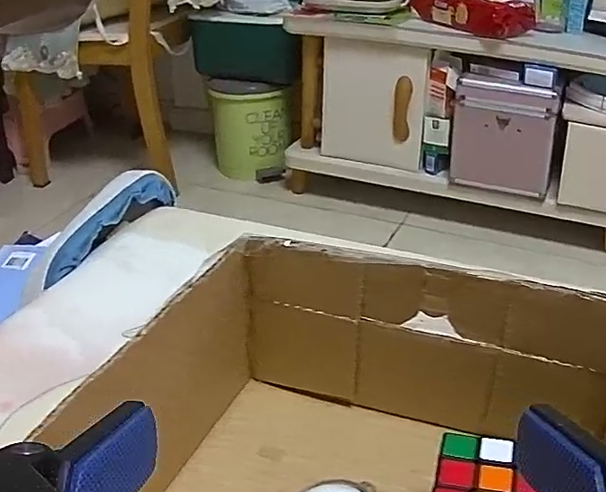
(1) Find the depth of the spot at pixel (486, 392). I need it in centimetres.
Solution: 33.3 centimetres
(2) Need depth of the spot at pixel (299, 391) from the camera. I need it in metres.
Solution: 0.380 metres
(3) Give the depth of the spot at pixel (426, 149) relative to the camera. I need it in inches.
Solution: 54.3 inches
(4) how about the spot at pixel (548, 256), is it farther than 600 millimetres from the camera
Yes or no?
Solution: Yes
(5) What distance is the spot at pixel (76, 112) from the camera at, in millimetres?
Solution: 1831 millimetres
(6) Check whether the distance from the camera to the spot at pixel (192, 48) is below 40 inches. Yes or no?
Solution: No
